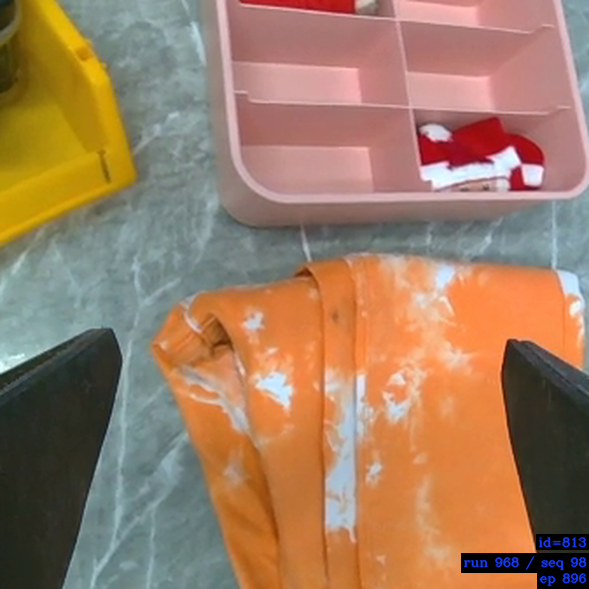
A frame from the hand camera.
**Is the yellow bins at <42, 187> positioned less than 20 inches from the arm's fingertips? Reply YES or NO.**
YES

